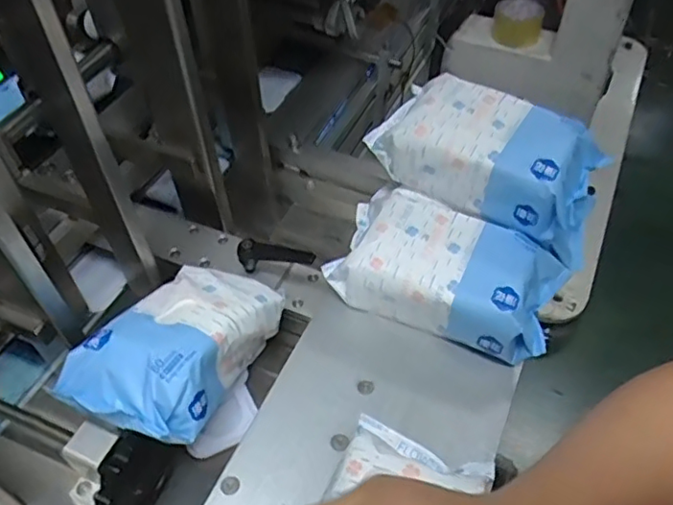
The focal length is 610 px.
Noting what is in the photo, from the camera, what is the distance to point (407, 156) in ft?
1.668

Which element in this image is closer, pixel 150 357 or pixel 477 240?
pixel 150 357

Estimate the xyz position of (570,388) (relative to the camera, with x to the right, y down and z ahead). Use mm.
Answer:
(613, 355, 1551)

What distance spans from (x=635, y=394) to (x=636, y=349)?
1468 millimetres

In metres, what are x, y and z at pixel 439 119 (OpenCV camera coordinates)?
(0.086, -0.110, 0.505)

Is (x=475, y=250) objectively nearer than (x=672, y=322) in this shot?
Yes

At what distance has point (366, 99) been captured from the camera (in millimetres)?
849

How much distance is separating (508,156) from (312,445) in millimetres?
269

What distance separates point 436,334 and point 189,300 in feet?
0.668

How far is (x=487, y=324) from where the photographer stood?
46.4 cm

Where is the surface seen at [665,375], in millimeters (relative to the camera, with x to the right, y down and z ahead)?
(196, 73, 349)

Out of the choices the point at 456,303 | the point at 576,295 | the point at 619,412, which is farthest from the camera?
the point at 576,295

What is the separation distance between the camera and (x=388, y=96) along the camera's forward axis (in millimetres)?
871

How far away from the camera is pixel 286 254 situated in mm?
524

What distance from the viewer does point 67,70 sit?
1.276ft

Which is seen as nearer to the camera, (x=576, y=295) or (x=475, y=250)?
(x=475, y=250)

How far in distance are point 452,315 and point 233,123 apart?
0.336 meters

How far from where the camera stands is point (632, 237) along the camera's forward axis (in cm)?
158.8

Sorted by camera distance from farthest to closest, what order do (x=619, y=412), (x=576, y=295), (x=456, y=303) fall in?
(x=576, y=295)
(x=456, y=303)
(x=619, y=412)

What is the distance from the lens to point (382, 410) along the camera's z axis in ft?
1.551

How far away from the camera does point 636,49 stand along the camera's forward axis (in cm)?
235.0

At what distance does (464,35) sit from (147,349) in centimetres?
85.8

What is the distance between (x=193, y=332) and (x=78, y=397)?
89mm
